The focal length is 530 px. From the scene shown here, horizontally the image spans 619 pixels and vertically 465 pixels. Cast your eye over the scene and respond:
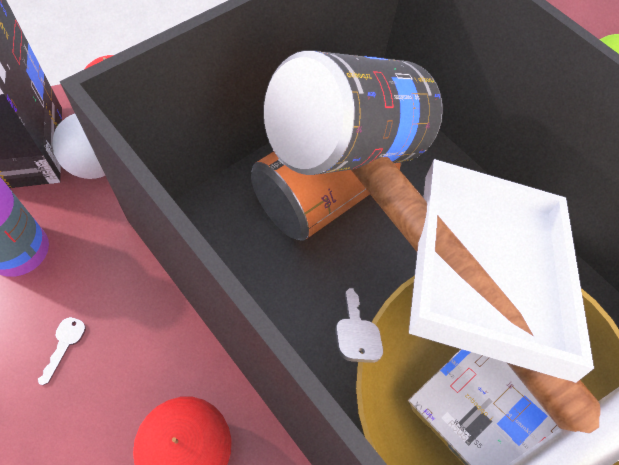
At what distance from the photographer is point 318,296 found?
43.8 centimetres

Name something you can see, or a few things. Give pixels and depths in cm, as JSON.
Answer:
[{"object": "key", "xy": [357, 334], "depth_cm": 32.2}, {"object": "tray", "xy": [518, 264], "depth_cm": 32.8}, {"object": "box", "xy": [481, 412], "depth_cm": 32.1}]

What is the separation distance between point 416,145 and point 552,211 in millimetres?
101

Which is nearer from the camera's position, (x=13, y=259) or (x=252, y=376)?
(x=252, y=376)

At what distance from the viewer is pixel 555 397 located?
28.1 centimetres

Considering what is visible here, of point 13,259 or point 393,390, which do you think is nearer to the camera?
point 393,390

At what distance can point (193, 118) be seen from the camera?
15.92 inches

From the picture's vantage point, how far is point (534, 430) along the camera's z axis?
309 millimetres

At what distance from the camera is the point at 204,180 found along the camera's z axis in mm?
480

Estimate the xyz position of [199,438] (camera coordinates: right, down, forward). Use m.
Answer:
(-0.069, 0.129, 0.332)

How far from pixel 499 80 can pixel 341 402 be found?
0.934 ft

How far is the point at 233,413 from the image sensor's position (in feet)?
1.294

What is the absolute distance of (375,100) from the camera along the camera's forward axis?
31.7 centimetres

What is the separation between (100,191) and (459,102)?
33.2cm

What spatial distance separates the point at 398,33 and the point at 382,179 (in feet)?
0.716

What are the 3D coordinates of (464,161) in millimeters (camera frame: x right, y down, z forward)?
(148, -68, 512)

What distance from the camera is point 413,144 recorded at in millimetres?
366
